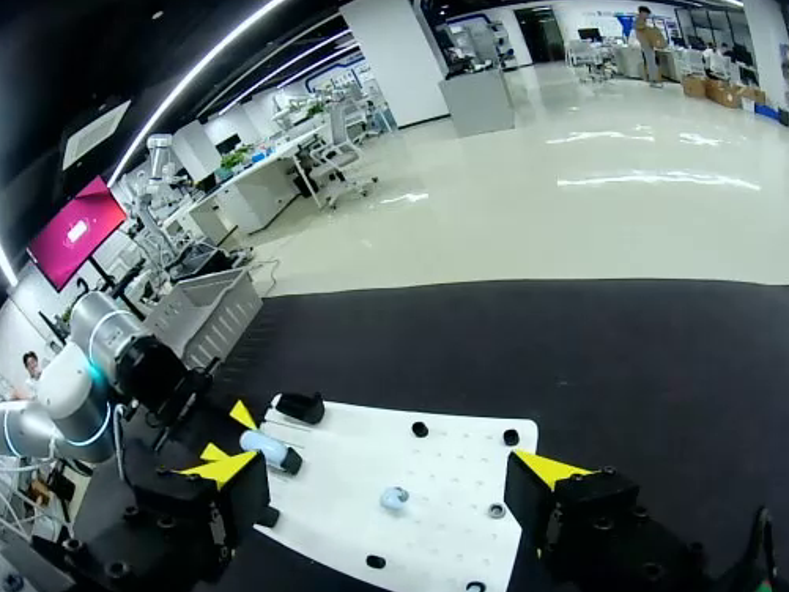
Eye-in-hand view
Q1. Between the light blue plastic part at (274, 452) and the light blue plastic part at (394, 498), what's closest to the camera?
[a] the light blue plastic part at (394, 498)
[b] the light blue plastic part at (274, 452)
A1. a

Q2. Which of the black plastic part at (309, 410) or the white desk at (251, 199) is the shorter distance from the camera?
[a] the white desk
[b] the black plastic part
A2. b

